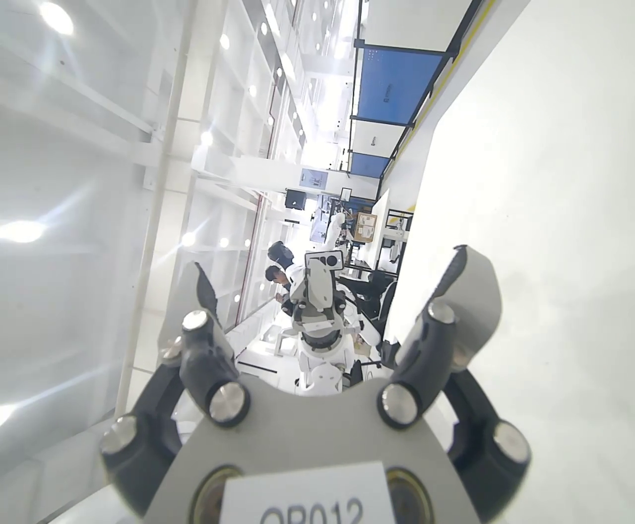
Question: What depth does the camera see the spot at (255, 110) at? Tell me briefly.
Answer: Roughly 4.05 m.

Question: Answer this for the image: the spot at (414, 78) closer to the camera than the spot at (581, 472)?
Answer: no

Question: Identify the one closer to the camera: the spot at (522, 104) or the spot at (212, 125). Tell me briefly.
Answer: Going with the spot at (522, 104).

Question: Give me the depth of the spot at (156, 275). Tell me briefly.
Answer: 3.02 m.

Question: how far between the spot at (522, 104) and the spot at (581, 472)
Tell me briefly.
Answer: 0.34 m or so.

